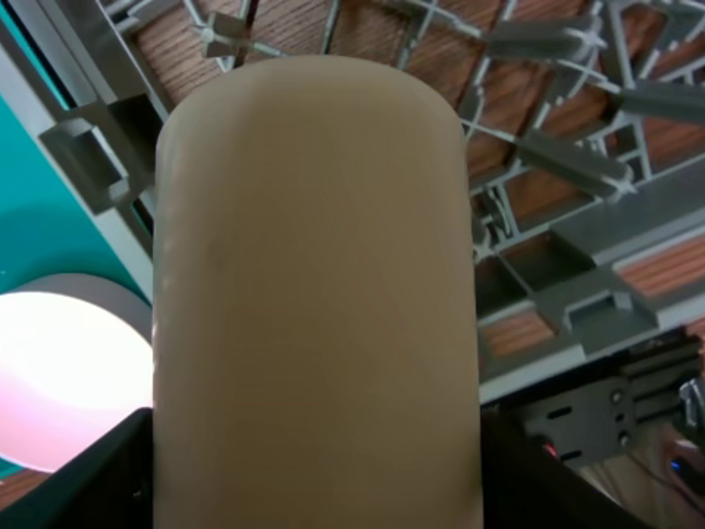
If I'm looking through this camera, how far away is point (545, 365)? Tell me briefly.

Around 20.0 centimetres.

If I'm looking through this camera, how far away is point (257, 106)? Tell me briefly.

Around 7.4 centimetres.

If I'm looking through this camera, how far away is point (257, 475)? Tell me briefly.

Around 6.8 centimetres.

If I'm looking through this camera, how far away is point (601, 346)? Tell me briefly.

Around 19.7 centimetres.

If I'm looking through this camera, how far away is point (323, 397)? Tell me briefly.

Around 6.9 centimetres.

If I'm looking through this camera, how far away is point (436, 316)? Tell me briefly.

Around 7.8 centimetres.

